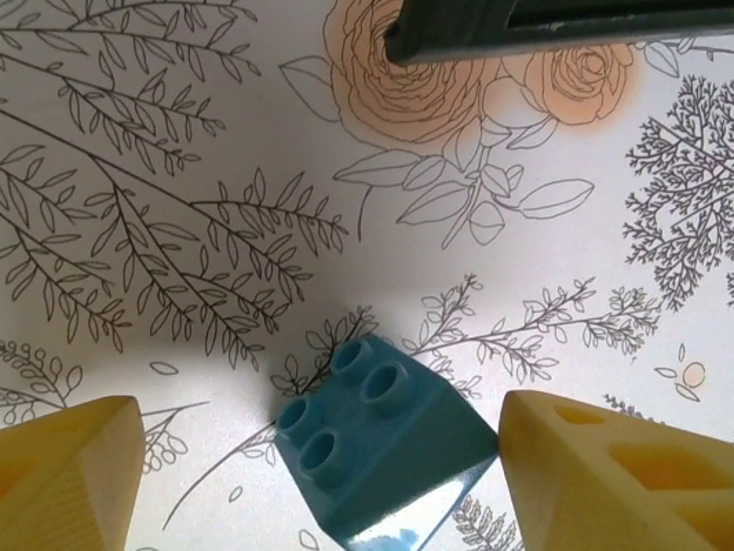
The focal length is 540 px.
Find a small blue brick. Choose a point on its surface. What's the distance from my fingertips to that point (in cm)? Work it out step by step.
Where the fingertips would meet: at (320, 417), depth ≈ 9.4 cm
Small blue brick: at (383, 451), depth ≈ 8.8 cm
Ahead = object depth - fingertip depth = 8.8 - 9.4 = -0.6 cm
Right of the fingertips ≈ 1.0 cm
Down from the fingertips ≈ 0.3 cm
Straight-line distance = √(ahead² + right² + down²) = √((-0.6)² + 1.0² + 0.3²) = 1.2 cm
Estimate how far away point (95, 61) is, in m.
0.099
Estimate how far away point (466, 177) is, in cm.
12.0
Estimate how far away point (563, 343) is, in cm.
13.2
